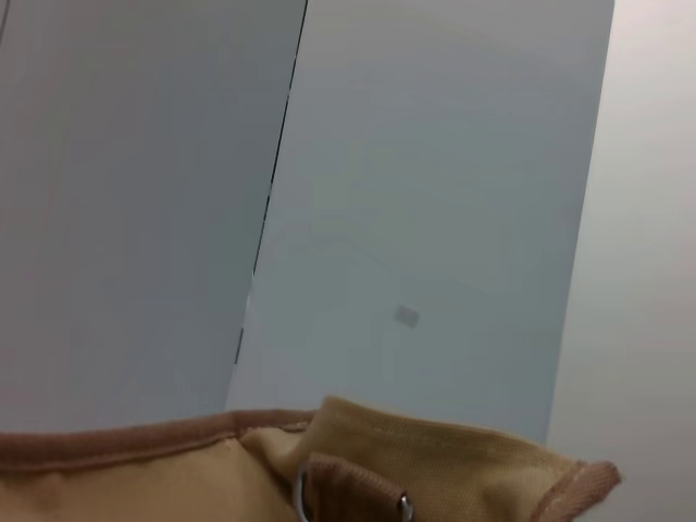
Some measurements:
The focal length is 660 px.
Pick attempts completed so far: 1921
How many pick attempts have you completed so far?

I have completed 1921 pick attempts so far.

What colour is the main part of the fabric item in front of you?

Tan or light brown

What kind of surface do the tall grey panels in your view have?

The grey panels look smooth and plain, with faint reflections.

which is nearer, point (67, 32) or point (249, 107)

Point (67, 32)

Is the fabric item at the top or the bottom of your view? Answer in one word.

Bottom

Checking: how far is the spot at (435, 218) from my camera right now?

Approx. 33.5 in

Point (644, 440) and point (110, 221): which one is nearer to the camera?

Point (110, 221)

